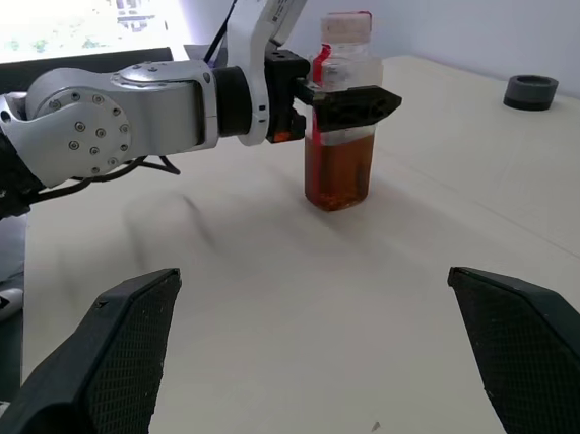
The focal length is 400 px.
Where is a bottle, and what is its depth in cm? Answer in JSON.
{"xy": [339, 154], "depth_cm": 34.2}
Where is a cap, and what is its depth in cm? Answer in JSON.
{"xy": [346, 27], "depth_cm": 28.3}
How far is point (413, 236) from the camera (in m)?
0.34
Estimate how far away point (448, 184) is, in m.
0.41
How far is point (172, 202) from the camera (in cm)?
40.3
